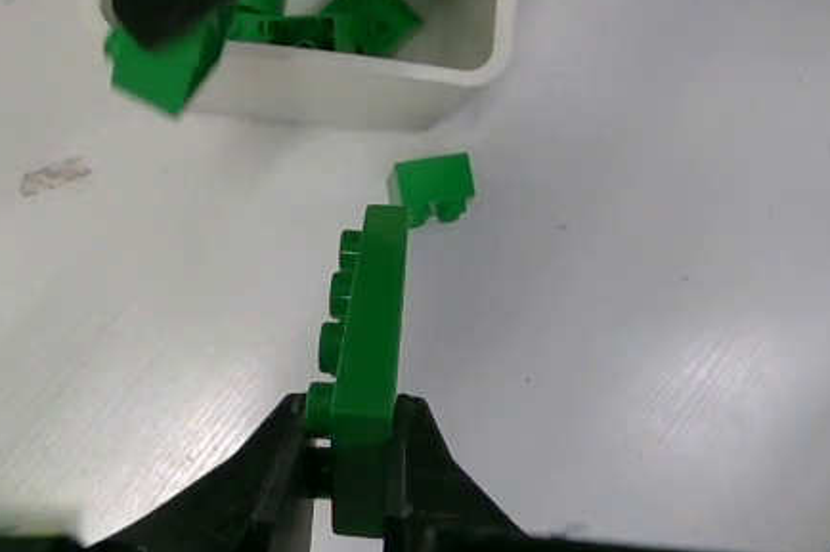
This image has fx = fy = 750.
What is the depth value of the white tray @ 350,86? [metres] 0.270
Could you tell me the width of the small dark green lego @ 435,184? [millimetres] 34
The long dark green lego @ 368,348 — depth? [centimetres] 13.2
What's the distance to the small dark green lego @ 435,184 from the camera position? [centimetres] 31.0
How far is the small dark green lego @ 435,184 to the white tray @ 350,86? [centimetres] 6.0
